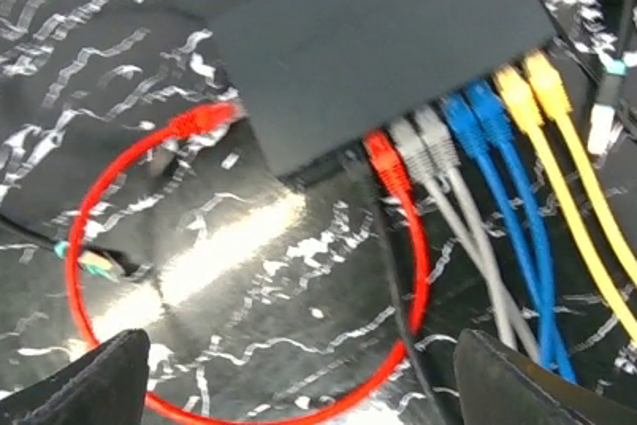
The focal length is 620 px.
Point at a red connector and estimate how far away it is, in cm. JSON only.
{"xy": [385, 157], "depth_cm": 32.6}
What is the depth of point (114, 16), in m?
0.39
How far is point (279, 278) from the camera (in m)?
0.35
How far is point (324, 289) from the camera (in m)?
0.34
